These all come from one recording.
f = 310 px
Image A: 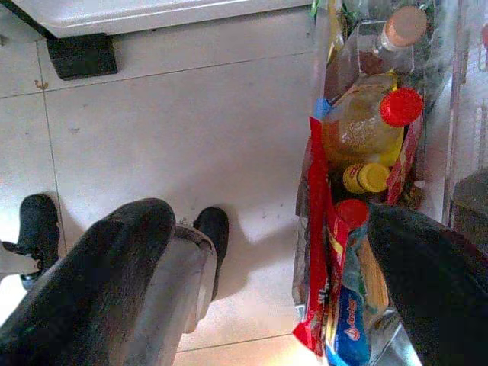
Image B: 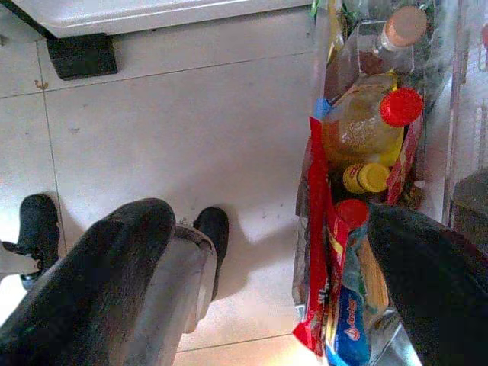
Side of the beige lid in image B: right.
